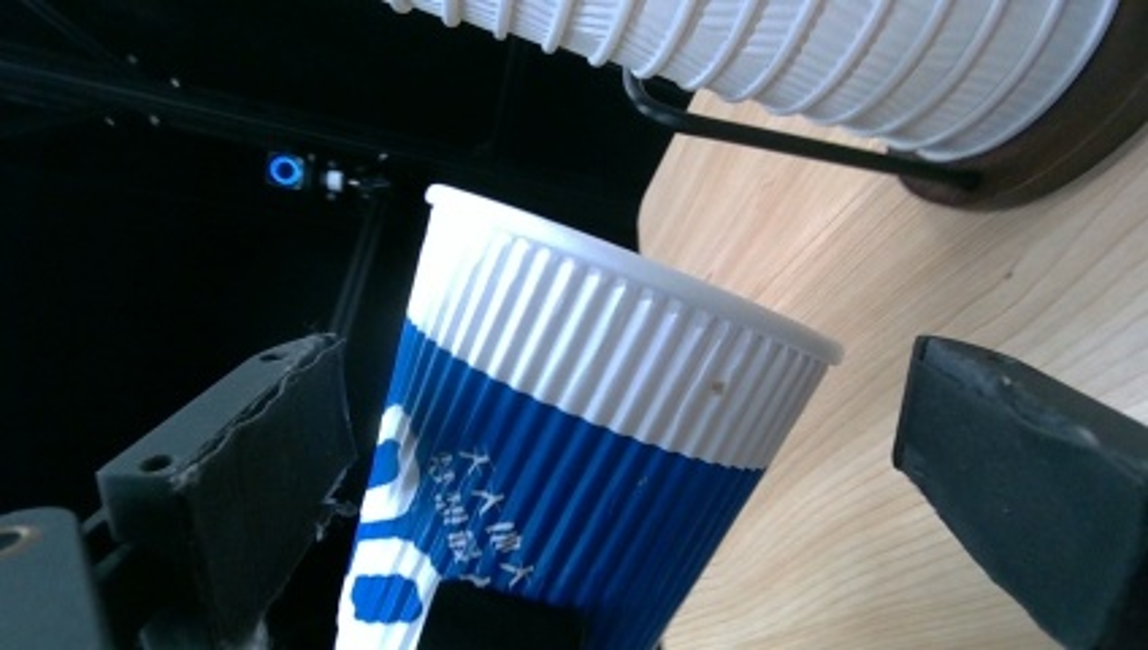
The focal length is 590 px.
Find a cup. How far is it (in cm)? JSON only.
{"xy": [569, 459], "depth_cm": 7.3}
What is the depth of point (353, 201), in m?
1.323
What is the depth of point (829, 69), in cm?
16.9
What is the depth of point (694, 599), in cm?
36.4
